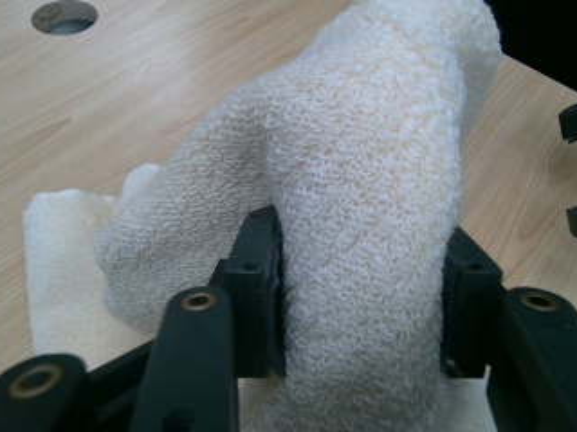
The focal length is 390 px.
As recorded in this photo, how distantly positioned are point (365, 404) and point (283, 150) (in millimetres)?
57

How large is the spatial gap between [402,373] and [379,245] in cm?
2.6

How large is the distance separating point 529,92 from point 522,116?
0.034 m

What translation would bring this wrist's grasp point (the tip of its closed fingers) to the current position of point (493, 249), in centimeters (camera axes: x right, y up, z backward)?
(11.1, -1.4, -12.2)

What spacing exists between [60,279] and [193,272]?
0.109m

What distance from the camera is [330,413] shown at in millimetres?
81

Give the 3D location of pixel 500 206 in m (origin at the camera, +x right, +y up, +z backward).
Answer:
(0.140, 0.007, -0.252)

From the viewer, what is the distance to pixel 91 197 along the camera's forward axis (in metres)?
0.225

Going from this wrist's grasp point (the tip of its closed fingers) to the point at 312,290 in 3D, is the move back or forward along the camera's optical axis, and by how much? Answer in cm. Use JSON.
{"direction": "back", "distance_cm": 3.0}

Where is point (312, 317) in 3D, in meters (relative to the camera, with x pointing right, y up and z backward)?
(0.005, -0.021, -0.081)

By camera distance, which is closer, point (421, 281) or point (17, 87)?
point (421, 281)

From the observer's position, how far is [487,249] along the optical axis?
0.766 ft

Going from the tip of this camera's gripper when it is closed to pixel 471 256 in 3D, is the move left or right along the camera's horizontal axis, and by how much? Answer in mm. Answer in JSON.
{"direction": "right", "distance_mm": 23}

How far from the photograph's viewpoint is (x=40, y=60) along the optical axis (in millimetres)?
292

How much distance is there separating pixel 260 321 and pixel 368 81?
5.8 centimetres

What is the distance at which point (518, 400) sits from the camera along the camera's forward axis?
0.208ft

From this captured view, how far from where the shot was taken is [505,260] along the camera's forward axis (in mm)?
230

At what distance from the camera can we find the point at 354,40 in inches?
3.82

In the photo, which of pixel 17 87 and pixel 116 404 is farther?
pixel 17 87

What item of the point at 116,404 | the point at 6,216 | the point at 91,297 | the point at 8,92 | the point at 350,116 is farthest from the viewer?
the point at 8,92

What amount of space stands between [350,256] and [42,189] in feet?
0.721

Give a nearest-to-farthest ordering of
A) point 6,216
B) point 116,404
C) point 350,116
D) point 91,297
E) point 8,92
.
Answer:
point 116,404 → point 350,116 → point 91,297 → point 6,216 → point 8,92

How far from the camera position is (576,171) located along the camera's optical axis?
275 millimetres

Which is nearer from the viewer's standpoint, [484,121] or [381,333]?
[381,333]

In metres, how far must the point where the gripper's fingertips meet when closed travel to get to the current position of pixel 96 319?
0.143

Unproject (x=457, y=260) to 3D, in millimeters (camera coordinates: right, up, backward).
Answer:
(34, -9, -78)

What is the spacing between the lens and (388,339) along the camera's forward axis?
77mm
